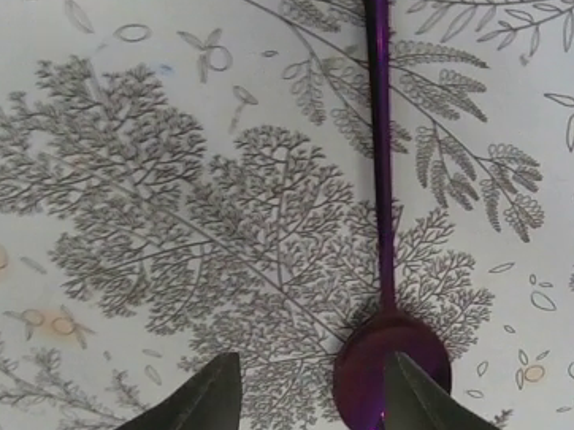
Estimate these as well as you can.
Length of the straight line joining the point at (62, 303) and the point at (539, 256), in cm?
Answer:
14.5
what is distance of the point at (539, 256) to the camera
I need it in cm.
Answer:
18.4
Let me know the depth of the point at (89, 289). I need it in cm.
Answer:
18.7
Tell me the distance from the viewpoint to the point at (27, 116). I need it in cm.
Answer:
16.0
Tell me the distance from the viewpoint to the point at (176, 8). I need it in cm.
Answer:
14.8
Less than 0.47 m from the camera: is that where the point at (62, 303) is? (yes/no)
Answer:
yes
